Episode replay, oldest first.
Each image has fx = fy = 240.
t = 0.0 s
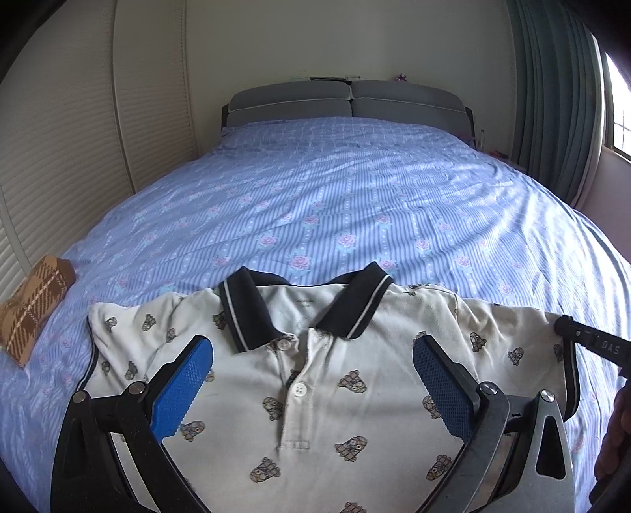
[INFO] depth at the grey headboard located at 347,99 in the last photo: 1.37 m
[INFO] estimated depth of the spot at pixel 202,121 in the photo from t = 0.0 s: 1.72 m
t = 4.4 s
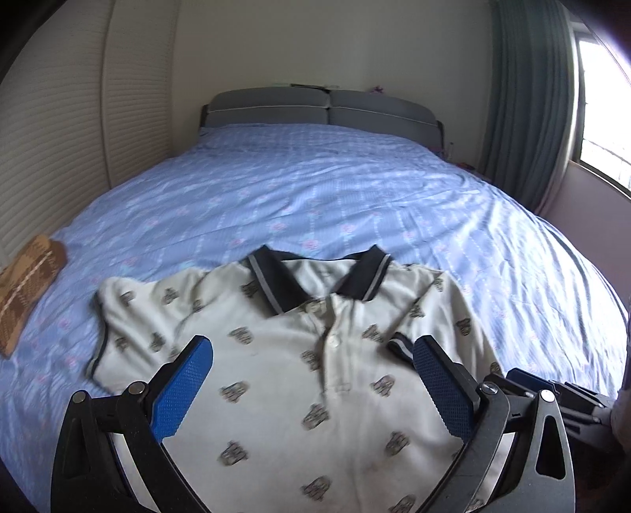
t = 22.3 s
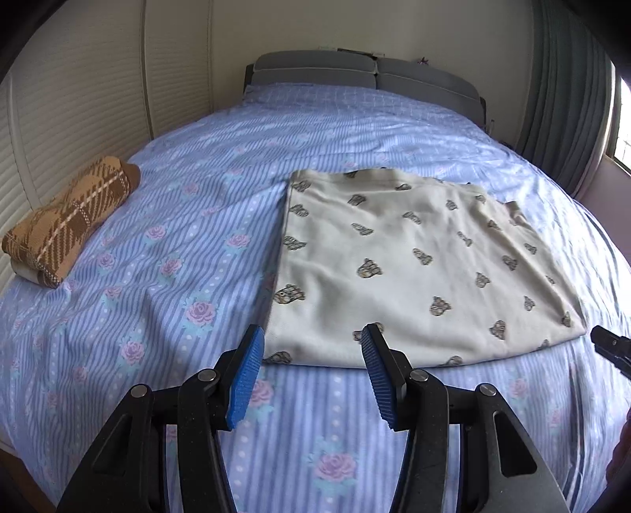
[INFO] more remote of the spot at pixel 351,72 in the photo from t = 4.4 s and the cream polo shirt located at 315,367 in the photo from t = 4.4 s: the spot at pixel 351,72 in the photo from t = 4.4 s
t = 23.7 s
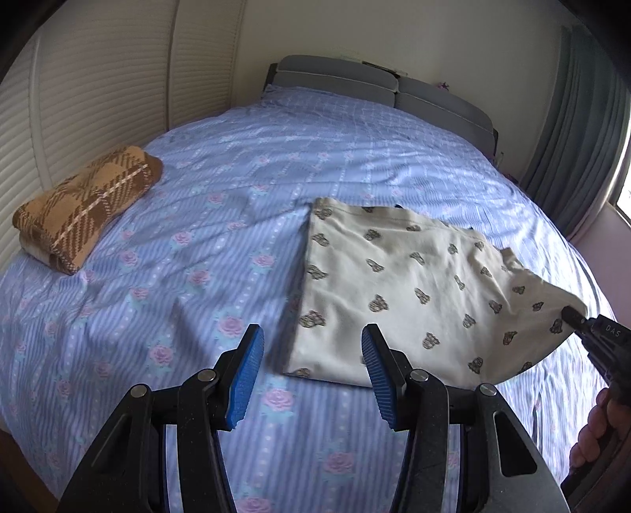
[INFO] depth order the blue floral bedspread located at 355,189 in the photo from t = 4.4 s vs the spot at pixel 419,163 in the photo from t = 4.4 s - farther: the spot at pixel 419,163 in the photo from t = 4.4 s
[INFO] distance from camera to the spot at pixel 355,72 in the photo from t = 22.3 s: 1.28 m
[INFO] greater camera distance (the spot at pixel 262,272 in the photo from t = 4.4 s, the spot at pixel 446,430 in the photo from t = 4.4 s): the spot at pixel 262,272 in the photo from t = 4.4 s
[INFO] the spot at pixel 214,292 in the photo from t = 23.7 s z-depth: 0.21 m
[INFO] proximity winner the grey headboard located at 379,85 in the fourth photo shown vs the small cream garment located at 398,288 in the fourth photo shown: the small cream garment
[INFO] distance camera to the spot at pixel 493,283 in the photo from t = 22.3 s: 0.19 m
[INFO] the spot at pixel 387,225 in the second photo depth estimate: 0.38 m
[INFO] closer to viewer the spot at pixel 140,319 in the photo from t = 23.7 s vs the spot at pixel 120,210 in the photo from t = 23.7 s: the spot at pixel 140,319 in the photo from t = 23.7 s
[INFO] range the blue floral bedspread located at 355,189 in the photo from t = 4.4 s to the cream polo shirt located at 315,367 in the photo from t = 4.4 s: 0.43 m
